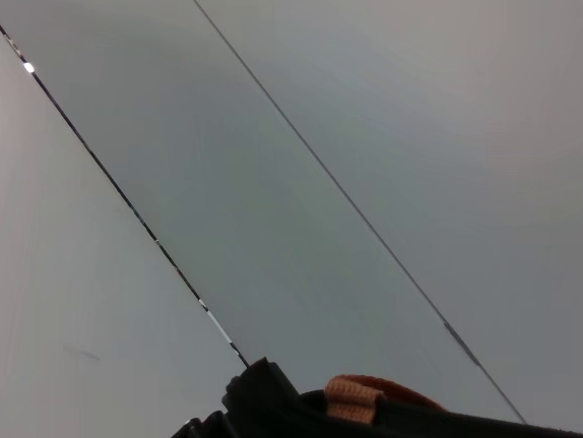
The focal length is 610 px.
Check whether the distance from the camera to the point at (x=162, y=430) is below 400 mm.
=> no
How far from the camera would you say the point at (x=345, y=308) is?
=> 670 mm
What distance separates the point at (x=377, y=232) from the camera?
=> 581 mm
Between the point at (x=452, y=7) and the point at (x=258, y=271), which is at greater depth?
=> the point at (x=258, y=271)
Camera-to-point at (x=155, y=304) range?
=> 891 mm
